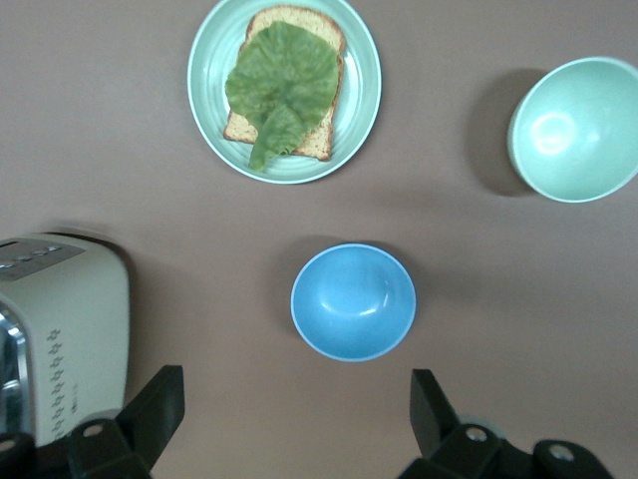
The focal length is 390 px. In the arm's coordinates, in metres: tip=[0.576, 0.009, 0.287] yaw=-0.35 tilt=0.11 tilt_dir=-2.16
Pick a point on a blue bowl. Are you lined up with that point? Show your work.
Blue bowl: at (353, 301)
Where the gripper would land: (318, 255)
Gap right in the image ≈ 0.039 m
Gap up in the image ≈ -0.068 m
Image right, in the arm's axes = (cos(yaw), sin(yaw)) = (cos(-0.35), sin(-0.35)) = (0.939, -0.343)
Image up, in the arm's axes = (-sin(yaw), cos(yaw)) = (0.343, 0.939)
Move = gap right * image right + gap up * image up = 0.039 * (0.939, -0.343) + (-0.068) * (0.343, 0.939) = (0.013, -0.077) m
New position = tip + move = (0.576, 0.009) + (0.013, -0.077) = (0.589, -0.068) m
Length of the move = sqrt(0.013^2 + (-0.077)^2) = 0.078 m
Lined up (within 0.02 m)? 0.078 >= 0.02, so no
